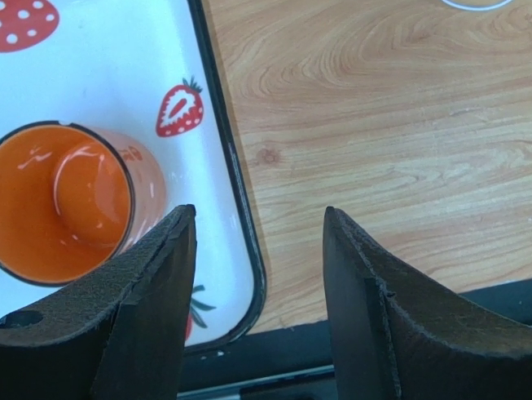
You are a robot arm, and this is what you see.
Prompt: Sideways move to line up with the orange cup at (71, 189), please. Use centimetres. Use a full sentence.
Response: With respect to the gripper tips, the lateral displacement of the orange cup at (71, 189) is 12.9 cm to the left.

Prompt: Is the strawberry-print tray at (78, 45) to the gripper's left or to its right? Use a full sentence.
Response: For alignment with the strawberry-print tray at (78, 45), the direction of travel is left.

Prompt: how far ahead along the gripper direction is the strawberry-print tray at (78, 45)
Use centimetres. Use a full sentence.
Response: Moving straight along its axis, the tool tip reaches the level of the strawberry-print tray at (78, 45) after 20.8 cm.

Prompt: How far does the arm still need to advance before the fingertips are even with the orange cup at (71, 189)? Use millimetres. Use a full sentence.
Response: Counting only the direction the gripper points, the orange cup at (71, 189) is ahead of the jaw tips by 128 mm.

